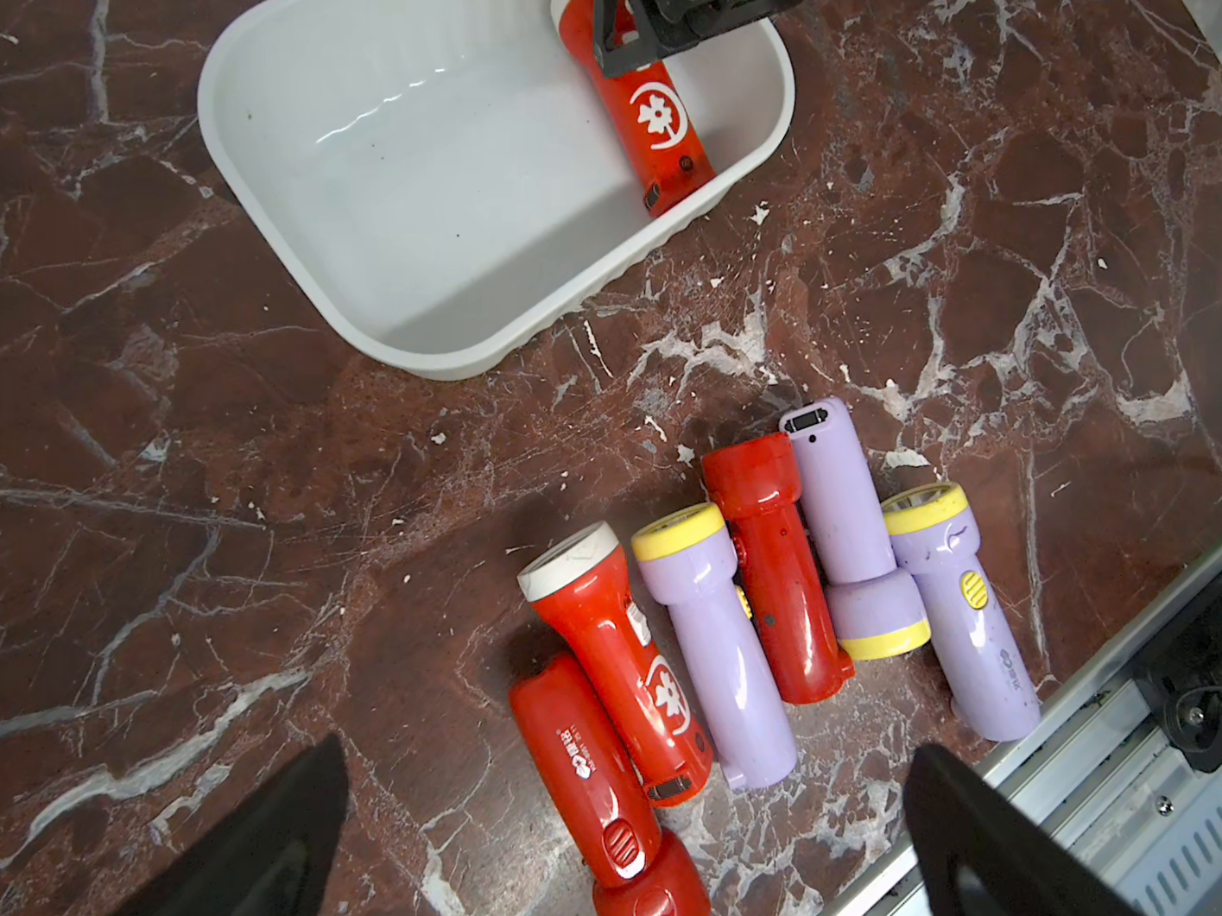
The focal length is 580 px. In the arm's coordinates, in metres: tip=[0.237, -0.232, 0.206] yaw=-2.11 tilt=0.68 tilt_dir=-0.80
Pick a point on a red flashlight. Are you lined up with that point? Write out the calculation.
Red flashlight: pixel (750, 475)
Spot straight below the gripper: (540, 634)
Error right in the image ≈ 0.095 m
Error up in the image ≈ 0.070 m
Image right, in the arm's axes = (cos(yaw), sin(yaw)) = (cos(-2.11), sin(-2.11)) = (-0.513, -0.858)
Image up, in the arm's axes = (-sin(yaw), cos(yaw)) = (0.858, -0.513)
Move = error right × image right + error up × image up = 0.095 × (-0.513, -0.858) + 0.070 × (0.858, -0.513) = (0.011, -0.117) m
Target = tip + move = (0.237, -0.232) + (0.011, -0.117) = (0.248, -0.349) m
Length of the move = √(0.011² + (-0.117)²) = 0.118 m
Lined up (within 0.02 m)? 0.118 ≥ 0.02, so no
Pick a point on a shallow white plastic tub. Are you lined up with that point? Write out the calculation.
Shallow white plastic tub: pixel (422, 161)
Spot straight below the gripper: (540, 634)
Error right in the image ≈ -0.066 m
Error up in the image ≈ 0.225 m
Image right, in the arm's axes = (cos(yaw), sin(yaw)) = (cos(-2.11), sin(-2.11)) = (-0.513, -0.858)
Image up, in the arm's axes = (-sin(yaw), cos(yaw)) = (0.858, -0.513)
Move = error right × image right + error up × image up = -0.066 × (-0.513, -0.858) + 0.225 × (0.858, -0.513) = (0.227, -0.059) m
Target = tip + move = (0.237, -0.232) + (0.227, -0.059) = (0.464, -0.291) m
Length of the move = √(0.227² + (-0.059)²) = 0.235 m
Lined up (within 0.02 m)? 0.235 ≥ 0.02, so no
